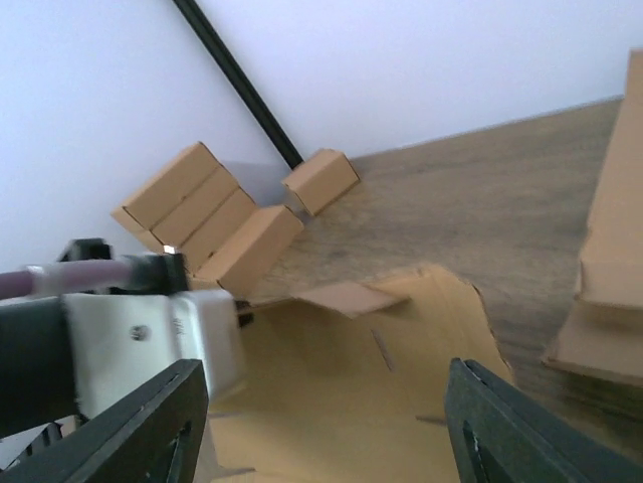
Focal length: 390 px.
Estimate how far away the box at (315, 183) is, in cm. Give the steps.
Real span: about 11.2 cm
Edge pixels: (297, 198), (346, 159)
Span in pixels = sqrt((346 - 297)^2 + (198 - 159)^2) = 63 px
Depth = focal length * real span / span in pixels = 390 * 11.2 / 63 = 69.3 cm
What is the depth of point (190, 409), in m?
0.09
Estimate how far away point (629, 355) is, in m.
0.23
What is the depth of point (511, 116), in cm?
59.0
